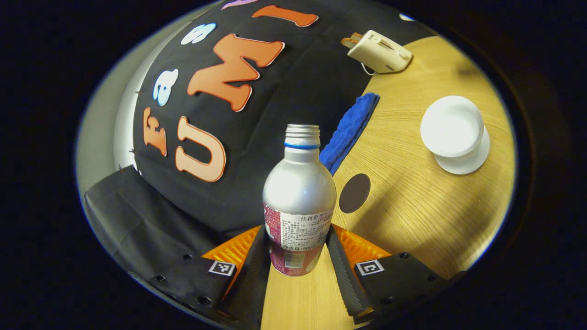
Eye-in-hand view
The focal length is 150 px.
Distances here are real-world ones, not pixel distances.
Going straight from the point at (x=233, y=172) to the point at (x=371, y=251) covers 0.486 m.
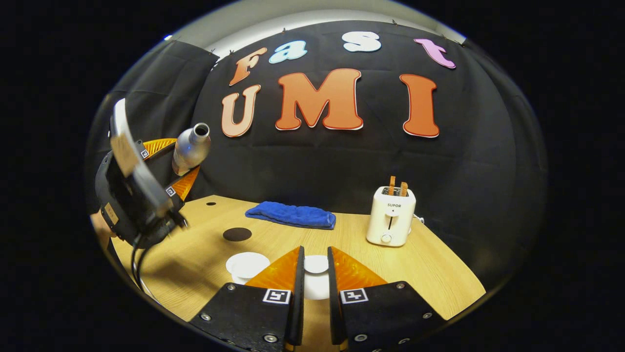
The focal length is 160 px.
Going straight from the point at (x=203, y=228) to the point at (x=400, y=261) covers 0.656 m.
